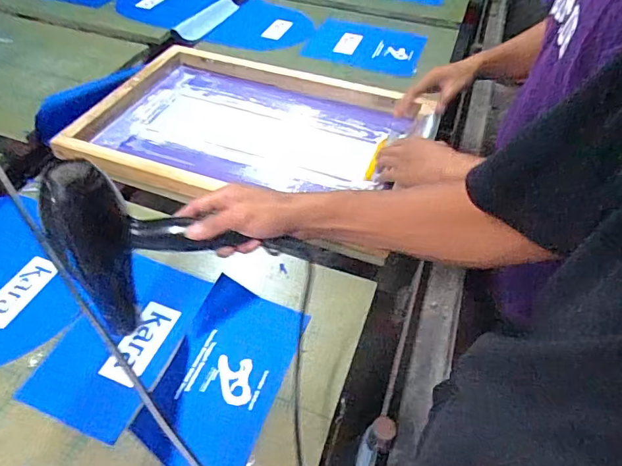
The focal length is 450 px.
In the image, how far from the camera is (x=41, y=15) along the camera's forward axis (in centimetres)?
120.7

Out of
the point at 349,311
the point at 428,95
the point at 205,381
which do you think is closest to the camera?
the point at 205,381

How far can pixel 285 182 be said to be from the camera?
841mm

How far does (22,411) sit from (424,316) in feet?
1.77

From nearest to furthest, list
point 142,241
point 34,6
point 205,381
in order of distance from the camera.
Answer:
point 142,241 < point 205,381 < point 34,6

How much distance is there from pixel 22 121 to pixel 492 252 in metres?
0.94

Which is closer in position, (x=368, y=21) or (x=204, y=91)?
(x=204, y=91)

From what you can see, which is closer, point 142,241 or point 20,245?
point 142,241

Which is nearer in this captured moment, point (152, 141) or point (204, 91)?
point (152, 141)

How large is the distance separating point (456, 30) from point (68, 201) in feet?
4.43

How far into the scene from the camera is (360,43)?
126.3 cm

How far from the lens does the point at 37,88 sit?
3.128 feet

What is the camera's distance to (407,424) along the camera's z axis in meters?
0.52

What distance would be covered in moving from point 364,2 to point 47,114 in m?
0.99

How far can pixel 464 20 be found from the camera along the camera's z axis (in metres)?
1.46

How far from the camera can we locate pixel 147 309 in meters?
0.62

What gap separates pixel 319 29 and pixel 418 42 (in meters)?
0.28

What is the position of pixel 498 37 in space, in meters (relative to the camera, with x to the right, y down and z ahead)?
(0.582, -0.612, 1.459)

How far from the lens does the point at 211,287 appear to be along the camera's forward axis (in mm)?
659

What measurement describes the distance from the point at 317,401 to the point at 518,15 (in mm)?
1438

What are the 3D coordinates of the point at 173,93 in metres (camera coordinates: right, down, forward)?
(-0.303, -0.308, 0.968)

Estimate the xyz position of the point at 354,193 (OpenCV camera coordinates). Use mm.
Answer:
(42, -39, 449)

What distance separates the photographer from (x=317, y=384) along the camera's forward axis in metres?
0.58
